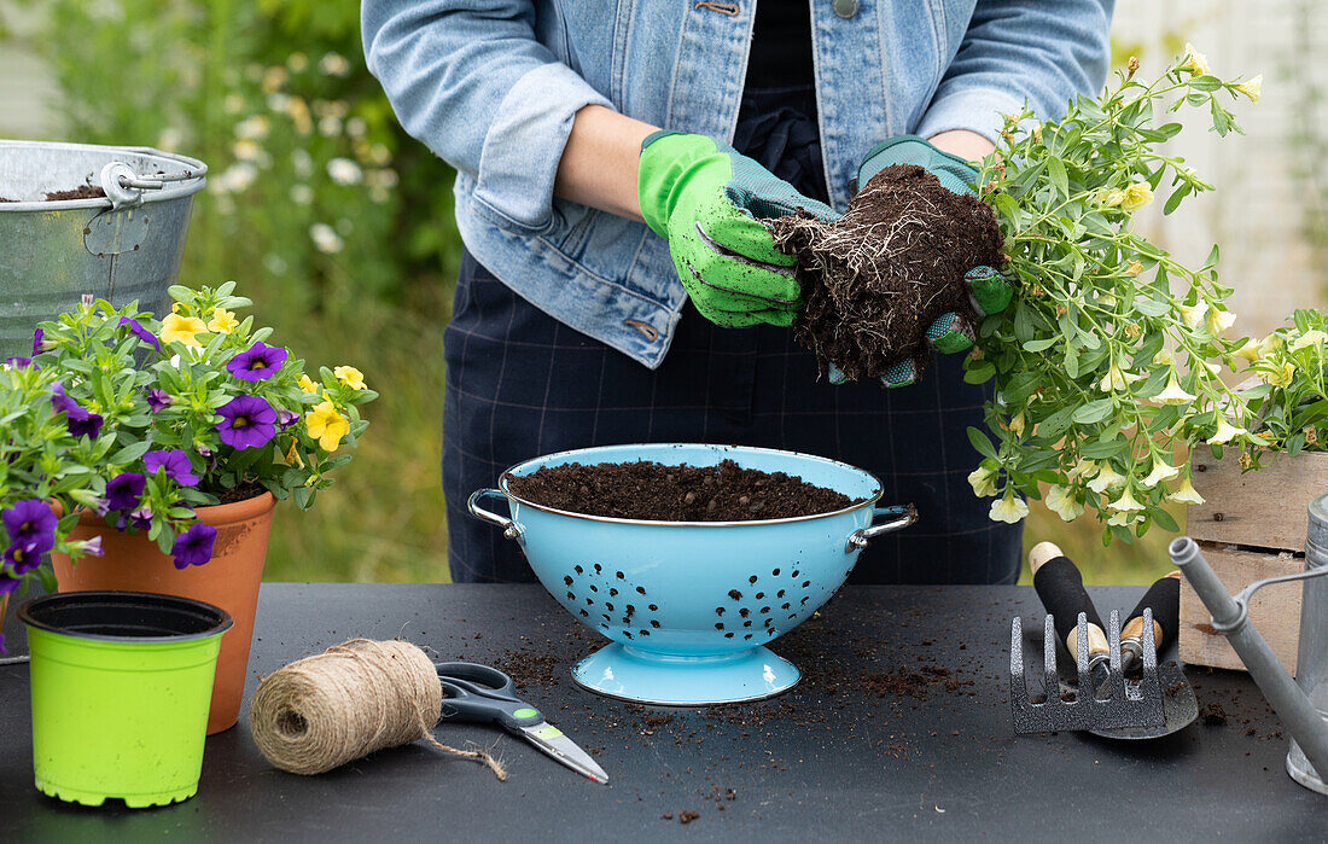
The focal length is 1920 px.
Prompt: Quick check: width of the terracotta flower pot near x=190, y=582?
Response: 15cm

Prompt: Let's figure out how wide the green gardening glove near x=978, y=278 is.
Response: 13cm

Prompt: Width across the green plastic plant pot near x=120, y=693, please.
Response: 11cm

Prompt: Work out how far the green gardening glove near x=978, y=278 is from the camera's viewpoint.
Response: 122cm

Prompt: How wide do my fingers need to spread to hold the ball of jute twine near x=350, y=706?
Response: 7cm

